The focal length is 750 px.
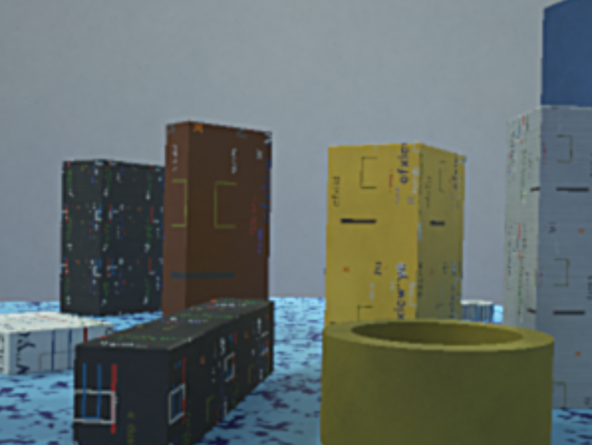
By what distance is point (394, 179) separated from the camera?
1.682 feet

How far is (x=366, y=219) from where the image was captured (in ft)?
1.718

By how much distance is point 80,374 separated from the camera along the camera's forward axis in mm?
287

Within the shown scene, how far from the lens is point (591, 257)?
0.390 meters

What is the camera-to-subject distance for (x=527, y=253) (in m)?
0.406

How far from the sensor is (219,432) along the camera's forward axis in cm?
33.9

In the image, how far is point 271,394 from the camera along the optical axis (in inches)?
16.44

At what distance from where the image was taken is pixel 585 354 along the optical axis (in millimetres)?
390

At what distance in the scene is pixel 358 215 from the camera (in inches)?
20.75
